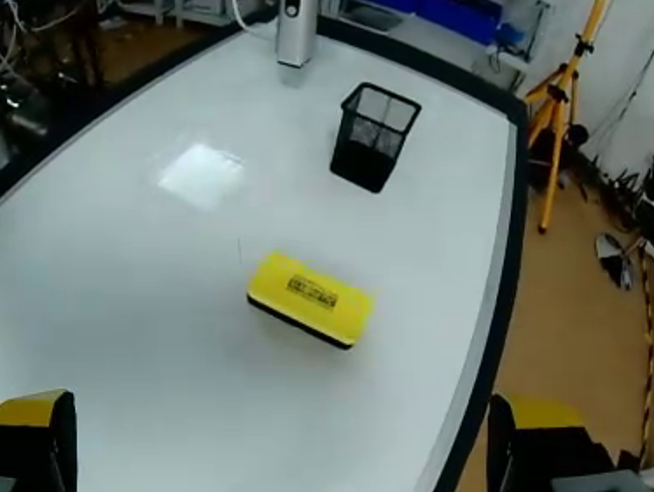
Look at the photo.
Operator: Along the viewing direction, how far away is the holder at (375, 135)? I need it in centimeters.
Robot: Approx. 37.9 cm.
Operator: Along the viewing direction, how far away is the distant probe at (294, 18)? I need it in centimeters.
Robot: Approx. 42.1 cm.
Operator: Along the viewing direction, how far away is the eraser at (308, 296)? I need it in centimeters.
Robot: Approx. 32.1 cm.
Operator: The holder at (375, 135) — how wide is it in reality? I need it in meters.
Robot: Approx. 0.074 m.
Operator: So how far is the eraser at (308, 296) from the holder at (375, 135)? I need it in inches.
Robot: Approx. 7.4 in.
